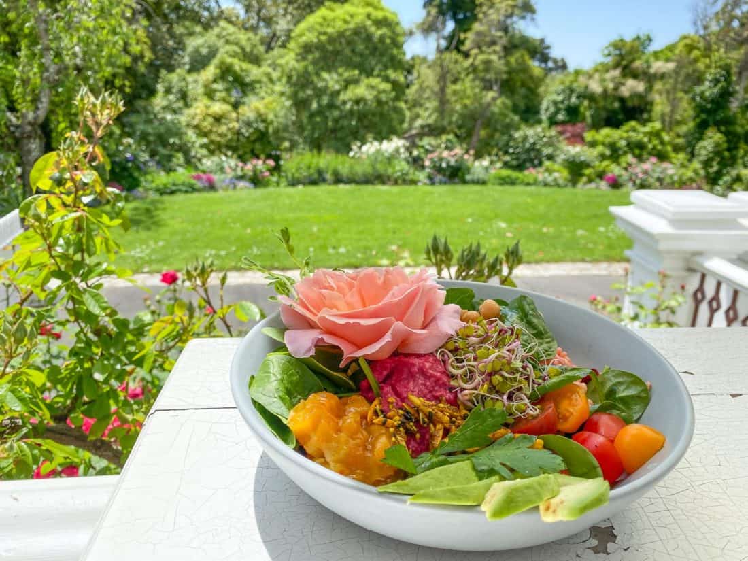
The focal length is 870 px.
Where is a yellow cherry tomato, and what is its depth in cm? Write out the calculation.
Pixel: (637, 445)
Edge pixels: (621, 458), (657, 431)
Size in the image = sqrt((657 - 621)^2 + (458 - 431)^2) = 45 px
Actual size ≈ 2.4 cm
Depth = focal length * actual size / size in the image = 870 * 2.4 / 45 = 46.4 cm
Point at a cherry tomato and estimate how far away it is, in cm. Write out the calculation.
Pixel: (601, 454)
Edge pixels: (583, 431), (620, 476)
Size in the image = sqrt((620 - 583)^2 + (476 - 431)^2) = 58 px
Actual size ≈ 3.0 cm
Depth = focal length * actual size / size in the image = 870 * 3.0 / 58 = 45.0 cm
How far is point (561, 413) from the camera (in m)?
0.483
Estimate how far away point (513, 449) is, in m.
0.429
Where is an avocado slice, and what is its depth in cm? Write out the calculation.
Pixel: (434, 479)
Edge pixels: (377, 490), (475, 470)
Size in the image = sqrt((475 - 377)^2 + (490 - 470)^2) = 100 px
Actual size ≈ 4.7 cm
Depth = focal length * actual size / size in the image = 870 * 4.7 / 100 = 40.9 cm
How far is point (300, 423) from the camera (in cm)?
44.6
